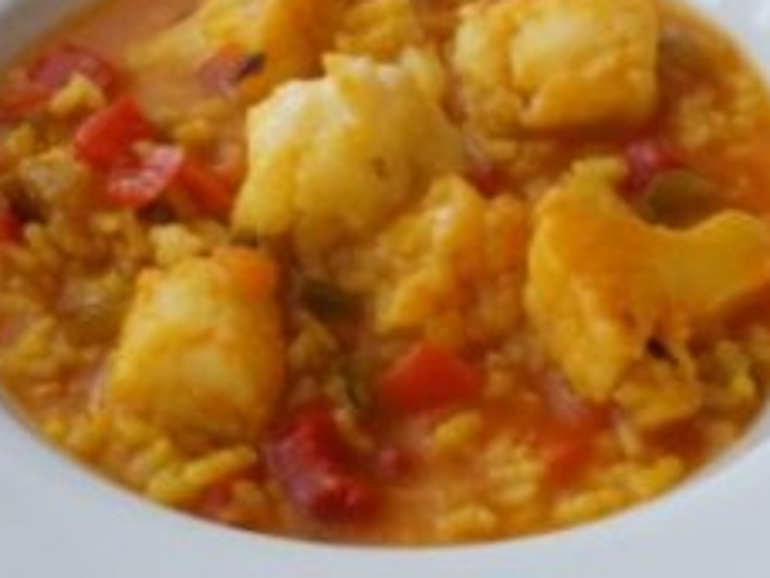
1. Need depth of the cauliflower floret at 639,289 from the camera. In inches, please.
31.0 in
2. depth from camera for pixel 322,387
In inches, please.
31.0 in
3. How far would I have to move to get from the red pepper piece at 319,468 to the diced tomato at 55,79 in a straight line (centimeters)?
10.4 cm
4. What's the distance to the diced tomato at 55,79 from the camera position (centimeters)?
83.6 cm
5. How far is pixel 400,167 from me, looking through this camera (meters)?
0.807 m
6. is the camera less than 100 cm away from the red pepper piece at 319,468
yes
